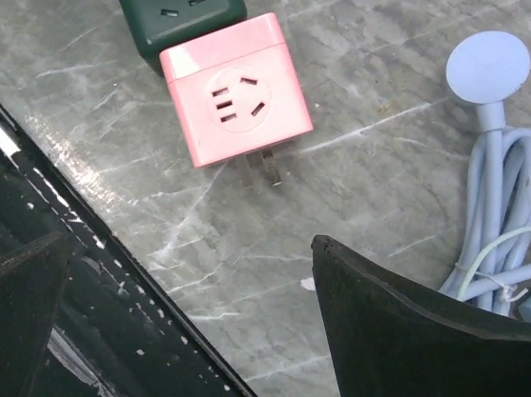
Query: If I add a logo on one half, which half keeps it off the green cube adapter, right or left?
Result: Right.
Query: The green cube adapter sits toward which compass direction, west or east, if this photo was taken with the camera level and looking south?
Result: East.
